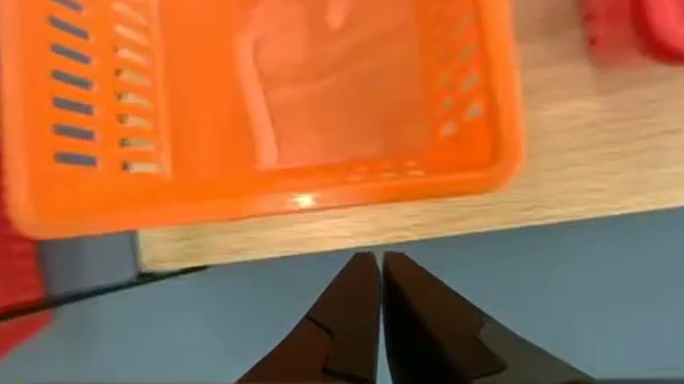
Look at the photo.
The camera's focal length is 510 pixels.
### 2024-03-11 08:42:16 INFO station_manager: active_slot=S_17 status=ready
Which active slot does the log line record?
The active slot is S_17.

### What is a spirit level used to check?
A spirit level is used to check whether a surface is exactly horizontal or vertical.

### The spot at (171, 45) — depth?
184mm

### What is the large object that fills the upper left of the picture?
It is an orange plastic basket with slots in its side.

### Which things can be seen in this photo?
Orange basket, wooden surface, red objects, thin black cable, dark gripper fingers

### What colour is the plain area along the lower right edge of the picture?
The plain area is blue-grey.

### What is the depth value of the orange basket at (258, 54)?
180mm

